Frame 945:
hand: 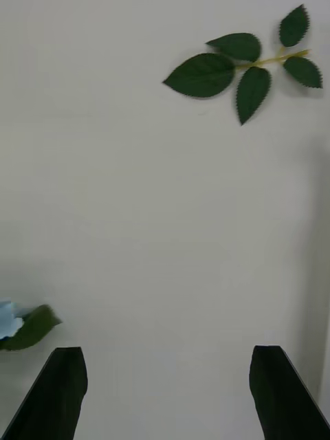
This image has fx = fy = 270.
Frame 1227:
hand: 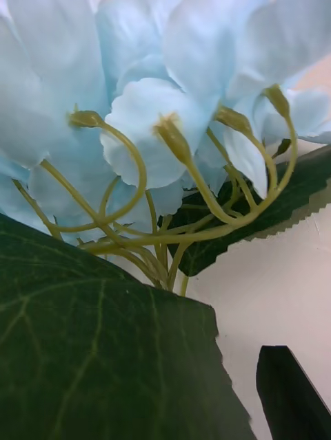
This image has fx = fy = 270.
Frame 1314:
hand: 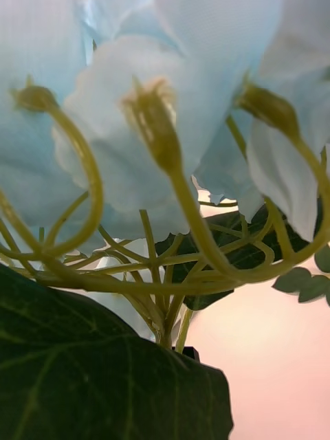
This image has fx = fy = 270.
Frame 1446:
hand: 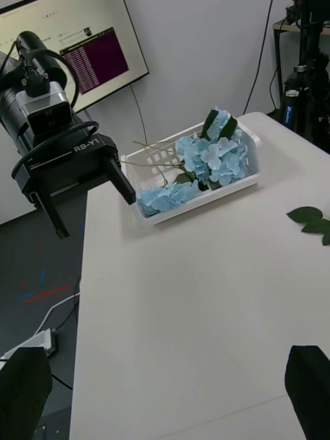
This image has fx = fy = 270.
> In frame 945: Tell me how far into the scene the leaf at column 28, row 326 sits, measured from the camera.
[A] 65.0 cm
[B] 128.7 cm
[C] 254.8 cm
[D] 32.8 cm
D
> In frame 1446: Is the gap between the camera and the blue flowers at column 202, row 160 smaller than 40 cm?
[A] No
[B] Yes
A
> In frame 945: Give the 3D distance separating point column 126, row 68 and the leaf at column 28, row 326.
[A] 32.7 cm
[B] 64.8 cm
A
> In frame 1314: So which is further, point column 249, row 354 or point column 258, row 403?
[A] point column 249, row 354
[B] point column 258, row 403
A
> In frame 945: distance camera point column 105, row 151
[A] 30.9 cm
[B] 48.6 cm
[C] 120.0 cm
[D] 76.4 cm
A
